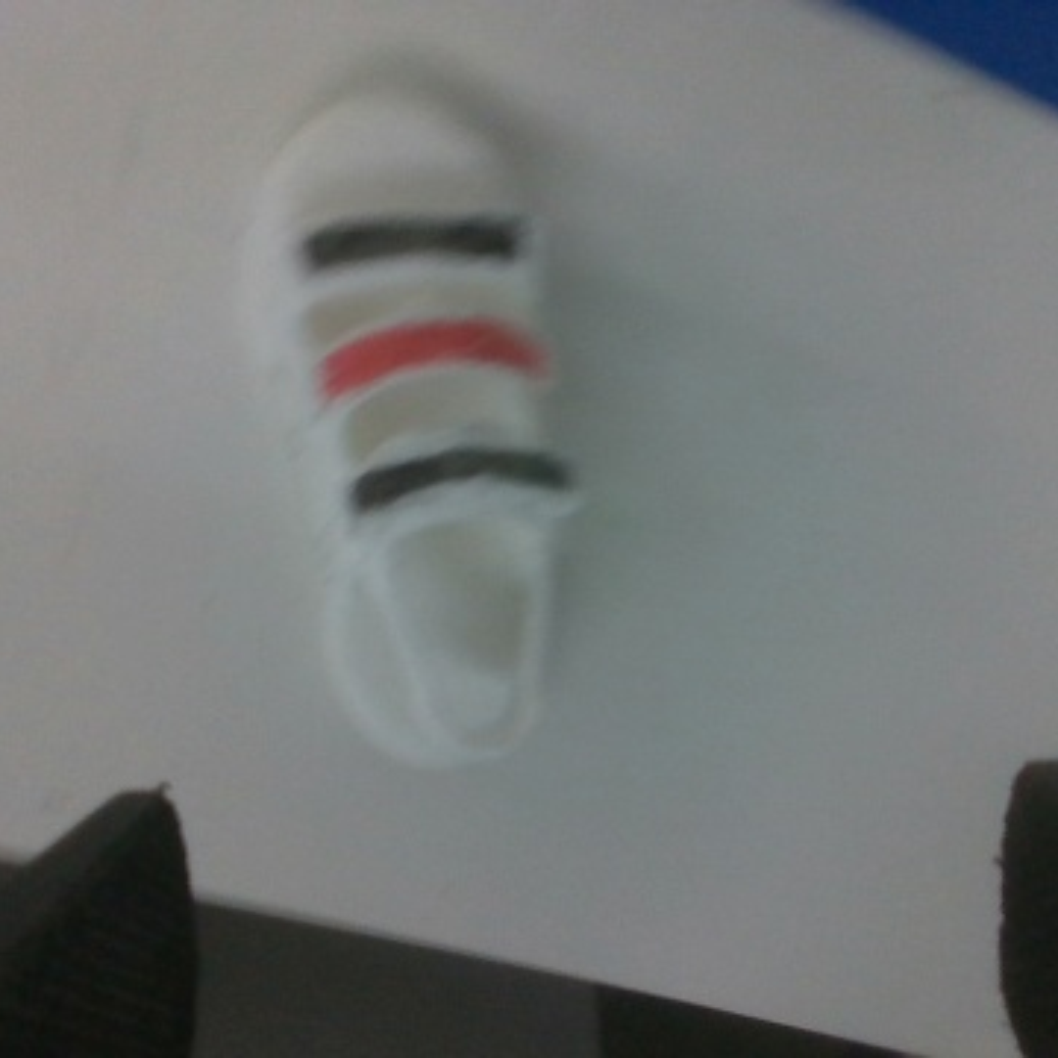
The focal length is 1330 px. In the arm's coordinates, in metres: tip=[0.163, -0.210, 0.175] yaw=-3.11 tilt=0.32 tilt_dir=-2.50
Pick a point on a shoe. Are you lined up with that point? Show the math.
Shoe: at (421, 427)
Where the gripper would land: (410, 571)
Error right in the picture ≈ 0.004 m
Error up in the picture ≈ 0.026 m
Picture right, in the arm's axes = (cos(yaw), sin(yaw)) = (cos(-3.11), sin(-3.11)) = (-1.000, -0.032)
Picture up, in the arm's axes = (-sin(yaw), cos(yaw)) = (0.032, -1.000)
Move = error right × picture right + error up × picture up = 0.004 × (-1.000, -0.032) + 0.026 × (0.032, -1.000) = (-0.003, -0.026) m
Target = tip + move = (0.163, -0.210) + (-0.003, -0.026) = (0.160, -0.236) m
Length of the move = √((-0.003)² + (-0.026)²) = 0.026 m
Lined up (within 0.02 m)? 0.026 ≥ 0.02, so no
